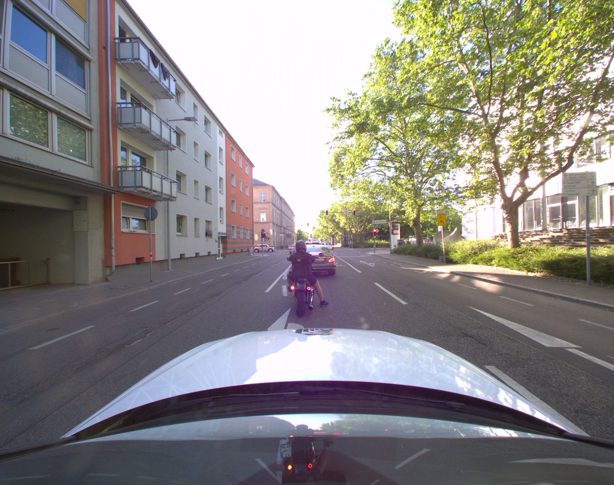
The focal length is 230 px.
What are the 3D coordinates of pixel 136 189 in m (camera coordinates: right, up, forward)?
(-7.61, 2.20, 9.98)

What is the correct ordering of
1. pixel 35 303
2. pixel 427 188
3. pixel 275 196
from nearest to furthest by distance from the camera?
pixel 35 303
pixel 427 188
pixel 275 196

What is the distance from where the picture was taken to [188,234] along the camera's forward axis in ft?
51.0

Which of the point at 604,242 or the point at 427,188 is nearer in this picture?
the point at 604,242

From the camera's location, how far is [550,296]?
6.51 metres

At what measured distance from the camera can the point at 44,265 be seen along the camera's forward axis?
9074 mm

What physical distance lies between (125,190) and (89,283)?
13.0 ft

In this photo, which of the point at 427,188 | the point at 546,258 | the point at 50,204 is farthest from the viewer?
the point at 427,188

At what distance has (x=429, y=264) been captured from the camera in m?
14.7

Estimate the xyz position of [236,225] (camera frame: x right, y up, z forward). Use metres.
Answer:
(-8.13, 1.65, 25.07)

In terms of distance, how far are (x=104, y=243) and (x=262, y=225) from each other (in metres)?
39.4

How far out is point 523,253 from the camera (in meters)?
10.2

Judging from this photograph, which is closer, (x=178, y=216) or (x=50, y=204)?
(x=50, y=204)

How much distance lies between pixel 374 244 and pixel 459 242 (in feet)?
117

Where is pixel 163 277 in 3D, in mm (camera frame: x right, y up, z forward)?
(-6930, -1697, 10755)

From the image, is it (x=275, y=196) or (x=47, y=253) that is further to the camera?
(x=275, y=196)

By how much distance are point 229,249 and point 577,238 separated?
85.7 feet

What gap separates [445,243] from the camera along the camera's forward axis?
51.2 ft

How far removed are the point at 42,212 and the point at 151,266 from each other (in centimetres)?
453

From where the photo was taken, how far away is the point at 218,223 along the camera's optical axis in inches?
812

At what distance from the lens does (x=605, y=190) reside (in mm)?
17853

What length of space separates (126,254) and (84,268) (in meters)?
1.60

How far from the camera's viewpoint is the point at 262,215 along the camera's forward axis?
4934 cm
